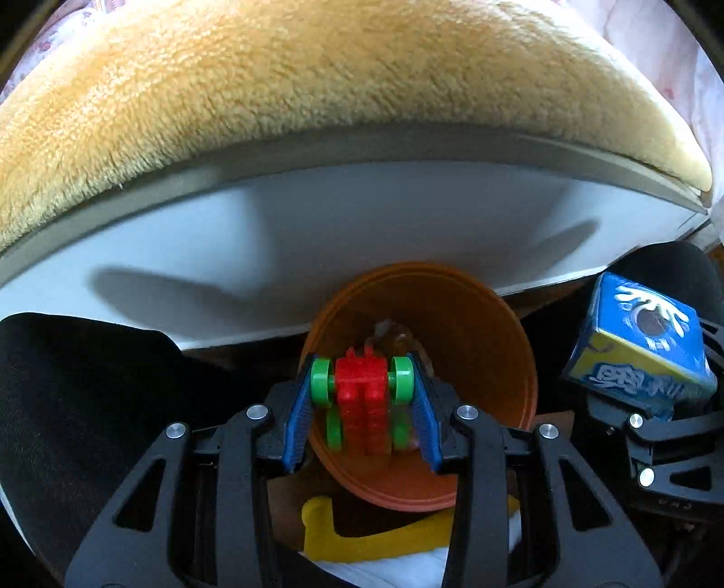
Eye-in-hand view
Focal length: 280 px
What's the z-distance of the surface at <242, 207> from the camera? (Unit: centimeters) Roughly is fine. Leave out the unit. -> 14
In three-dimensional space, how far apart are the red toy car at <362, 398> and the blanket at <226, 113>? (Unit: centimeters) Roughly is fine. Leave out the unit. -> 10
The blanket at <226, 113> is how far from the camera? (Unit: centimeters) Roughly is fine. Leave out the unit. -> 5
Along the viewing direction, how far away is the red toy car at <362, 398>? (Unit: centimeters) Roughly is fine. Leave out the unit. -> 10
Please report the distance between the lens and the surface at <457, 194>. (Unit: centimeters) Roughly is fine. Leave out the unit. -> 17
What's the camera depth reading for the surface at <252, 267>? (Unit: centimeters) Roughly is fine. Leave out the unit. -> 21
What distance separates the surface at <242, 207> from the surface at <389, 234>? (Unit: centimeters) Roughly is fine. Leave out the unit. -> 11
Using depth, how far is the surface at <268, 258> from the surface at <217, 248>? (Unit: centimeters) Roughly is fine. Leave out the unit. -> 4
